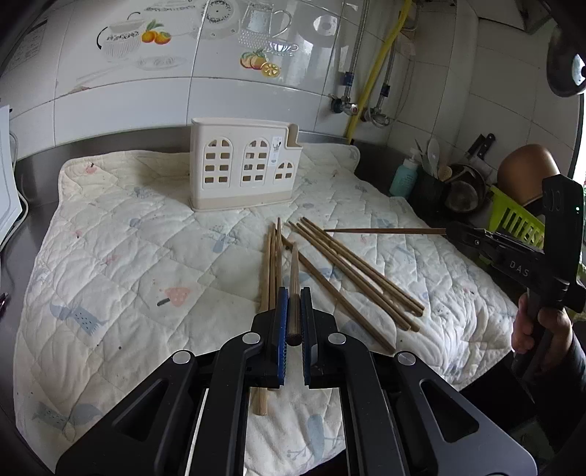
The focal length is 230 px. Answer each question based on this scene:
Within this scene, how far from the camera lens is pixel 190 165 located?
315 millimetres

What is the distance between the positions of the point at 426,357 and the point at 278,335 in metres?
0.214

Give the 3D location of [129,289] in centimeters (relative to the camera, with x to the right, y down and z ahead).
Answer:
(-17.7, 5.6, 18.8)

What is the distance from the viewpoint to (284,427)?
125 millimetres

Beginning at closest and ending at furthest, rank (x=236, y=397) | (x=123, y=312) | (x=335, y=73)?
1. (x=236, y=397)
2. (x=123, y=312)
3. (x=335, y=73)

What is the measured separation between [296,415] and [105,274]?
0.814 feet

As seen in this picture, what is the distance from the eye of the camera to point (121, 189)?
0.339 meters

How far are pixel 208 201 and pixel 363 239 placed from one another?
262 mm

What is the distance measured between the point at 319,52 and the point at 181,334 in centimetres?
63.0

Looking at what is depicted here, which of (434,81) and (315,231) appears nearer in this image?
(315,231)

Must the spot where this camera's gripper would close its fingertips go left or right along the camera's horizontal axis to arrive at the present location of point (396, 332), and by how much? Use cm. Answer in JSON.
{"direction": "right", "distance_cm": 11.3}

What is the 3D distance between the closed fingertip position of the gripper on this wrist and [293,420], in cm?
10.6

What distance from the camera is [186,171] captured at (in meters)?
0.419

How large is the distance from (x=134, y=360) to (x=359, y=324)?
0.224 meters

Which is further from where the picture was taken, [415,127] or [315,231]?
[415,127]

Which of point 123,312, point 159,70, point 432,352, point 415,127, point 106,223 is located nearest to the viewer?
point 123,312

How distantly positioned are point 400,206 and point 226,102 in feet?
1.559

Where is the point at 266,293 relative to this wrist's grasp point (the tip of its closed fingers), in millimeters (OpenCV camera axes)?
(-30, 25, 102)

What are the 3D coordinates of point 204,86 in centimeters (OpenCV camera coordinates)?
(-19.2, -31.6, 36.8)

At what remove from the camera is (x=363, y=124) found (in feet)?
2.044

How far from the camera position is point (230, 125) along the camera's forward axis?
0.929 ft

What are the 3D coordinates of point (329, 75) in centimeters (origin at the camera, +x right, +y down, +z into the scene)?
(9.0, -42.5, 48.1)

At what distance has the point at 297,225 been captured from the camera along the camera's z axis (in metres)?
0.357

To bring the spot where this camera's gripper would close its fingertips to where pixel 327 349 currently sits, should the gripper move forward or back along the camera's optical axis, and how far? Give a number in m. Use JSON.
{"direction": "back", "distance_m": 0.061}

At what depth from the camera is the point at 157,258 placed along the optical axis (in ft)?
0.773

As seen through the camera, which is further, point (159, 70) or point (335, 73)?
point (335, 73)

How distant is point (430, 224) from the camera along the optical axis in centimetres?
52.4
